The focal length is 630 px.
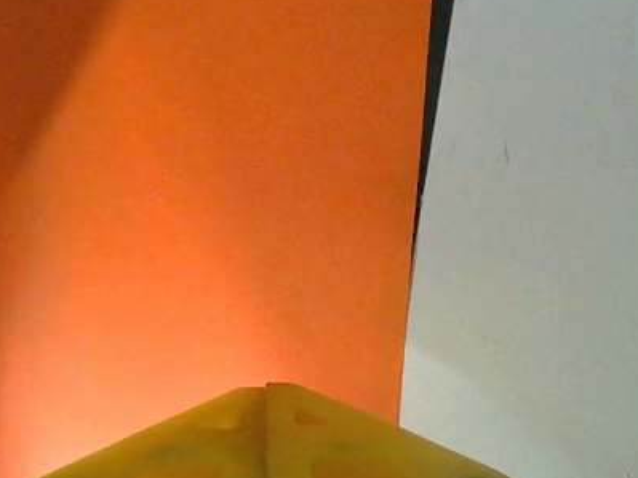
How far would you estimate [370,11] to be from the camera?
0.321 feet

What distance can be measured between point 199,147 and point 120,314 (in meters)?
0.050

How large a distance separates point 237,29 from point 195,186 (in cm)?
3.3

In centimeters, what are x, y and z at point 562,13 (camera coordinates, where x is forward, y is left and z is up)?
(8.5, -3.2, 3.0)

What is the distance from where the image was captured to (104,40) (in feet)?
0.429

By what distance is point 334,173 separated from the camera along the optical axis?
10.8cm

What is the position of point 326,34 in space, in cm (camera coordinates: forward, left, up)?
(10.3, -0.1, 3.4)

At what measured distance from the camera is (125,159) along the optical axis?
0.446 ft

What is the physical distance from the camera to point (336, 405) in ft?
0.277

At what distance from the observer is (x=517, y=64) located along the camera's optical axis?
0.292 feet

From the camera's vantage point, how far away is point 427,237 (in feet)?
0.337

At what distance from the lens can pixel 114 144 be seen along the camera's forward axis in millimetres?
137

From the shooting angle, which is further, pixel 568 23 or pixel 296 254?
pixel 296 254

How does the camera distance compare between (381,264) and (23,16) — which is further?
(23,16)

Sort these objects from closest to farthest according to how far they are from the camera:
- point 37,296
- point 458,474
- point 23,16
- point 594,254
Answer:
point 458,474, point 594,254, point 23,16, point 37,296

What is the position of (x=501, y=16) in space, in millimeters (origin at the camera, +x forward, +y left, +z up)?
(89, -25, 31)

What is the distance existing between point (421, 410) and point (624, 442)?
30 mm

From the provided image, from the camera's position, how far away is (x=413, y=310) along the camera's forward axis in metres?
0.107

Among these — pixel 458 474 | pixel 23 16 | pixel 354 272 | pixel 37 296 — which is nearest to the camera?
pixel 458 474

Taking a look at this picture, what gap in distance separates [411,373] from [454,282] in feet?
0.061

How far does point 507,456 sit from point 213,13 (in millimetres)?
91

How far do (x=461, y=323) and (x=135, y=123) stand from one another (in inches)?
3.07
